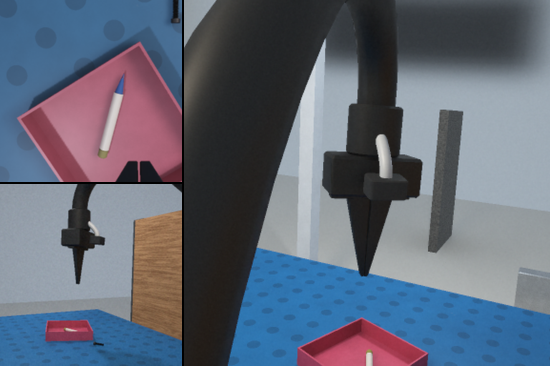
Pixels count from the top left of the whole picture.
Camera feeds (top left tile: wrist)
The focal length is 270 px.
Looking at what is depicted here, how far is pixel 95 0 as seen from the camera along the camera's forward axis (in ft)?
0.886

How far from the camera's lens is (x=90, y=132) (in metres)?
0.293

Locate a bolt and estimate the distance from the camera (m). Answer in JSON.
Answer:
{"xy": [175, 9], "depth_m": 0.253}

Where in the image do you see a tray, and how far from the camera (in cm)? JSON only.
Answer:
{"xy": [133, 135], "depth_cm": 28.7}

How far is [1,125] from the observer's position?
0.308 meters

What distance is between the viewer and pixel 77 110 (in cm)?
29.0

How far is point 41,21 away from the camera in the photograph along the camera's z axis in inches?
11.09

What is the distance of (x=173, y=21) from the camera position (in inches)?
10.02

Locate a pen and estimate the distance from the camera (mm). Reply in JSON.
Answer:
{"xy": [111, 119], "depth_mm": 277}
